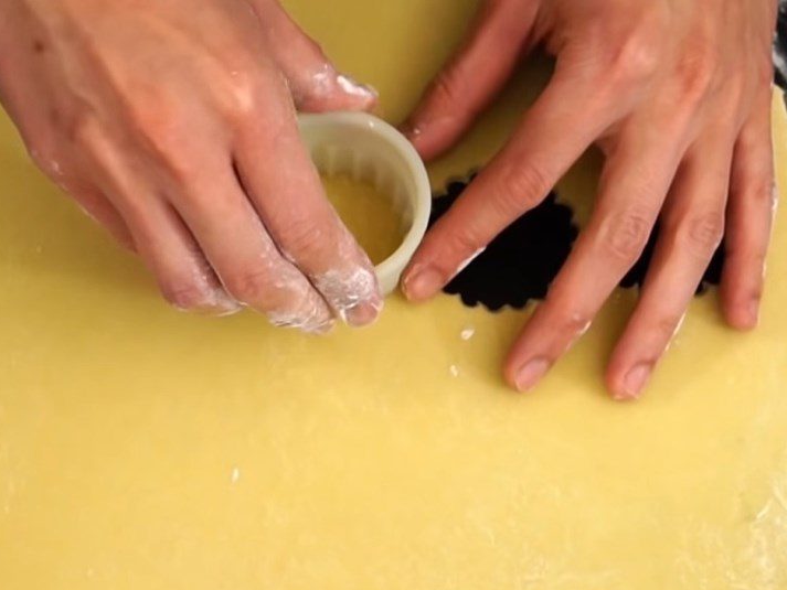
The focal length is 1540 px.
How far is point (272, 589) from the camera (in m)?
0.44
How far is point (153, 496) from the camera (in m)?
0.45
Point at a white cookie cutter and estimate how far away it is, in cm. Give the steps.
Position in the image: (379, 170)
Edge pixels: (337, 113), (418, 245)
Apparent size = sqrt((418 - 337)**2 + (245 - 113)**2) = 155 px
Real size ~ 4.6 cm
Depth = focal length * real size / apparent size = 1540 * 4.6 / 155 = 45.7 cm
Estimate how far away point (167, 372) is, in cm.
46.0
